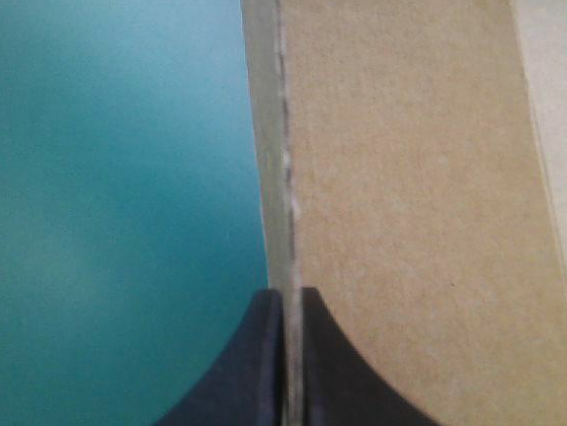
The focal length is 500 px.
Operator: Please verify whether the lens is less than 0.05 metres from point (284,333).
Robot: no
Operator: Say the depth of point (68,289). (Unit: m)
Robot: 0.303 metres
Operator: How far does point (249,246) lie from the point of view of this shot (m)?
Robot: 0.292 metres
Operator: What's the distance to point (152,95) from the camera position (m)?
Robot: 0.305 metres
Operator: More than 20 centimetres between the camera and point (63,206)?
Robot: yes
